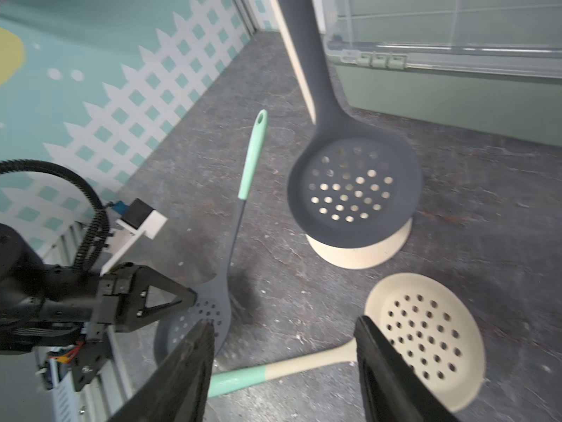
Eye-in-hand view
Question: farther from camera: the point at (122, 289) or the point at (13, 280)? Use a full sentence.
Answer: Given the point at (122, 289) and the point at (13, 280), the farther one from the lens is the point at (122, 289).

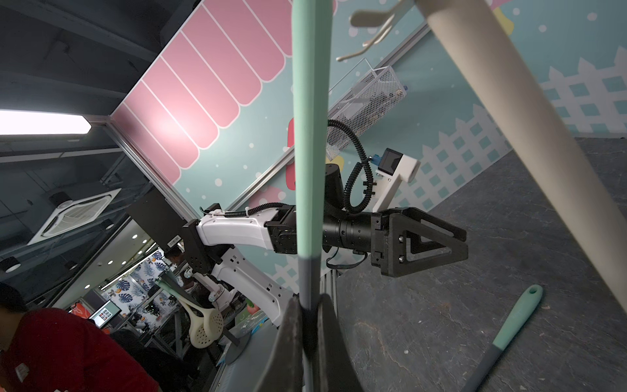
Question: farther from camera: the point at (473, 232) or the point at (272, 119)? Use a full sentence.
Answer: Given the point at (473, 232) and the point at (272, 119), the farther one from the lens is the point at (272, 119).

